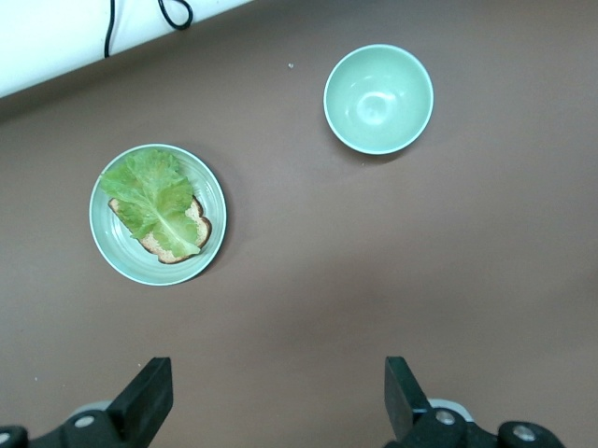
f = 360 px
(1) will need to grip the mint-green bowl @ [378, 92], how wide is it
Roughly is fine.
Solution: About 13 centimeters across.
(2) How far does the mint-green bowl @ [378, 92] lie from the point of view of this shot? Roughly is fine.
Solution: About 48 centimeters from the camera.
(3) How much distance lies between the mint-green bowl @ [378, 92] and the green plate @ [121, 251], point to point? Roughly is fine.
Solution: Around 43 centimeters.
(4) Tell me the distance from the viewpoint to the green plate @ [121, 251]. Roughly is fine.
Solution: Its depth is about 53 centimeters.
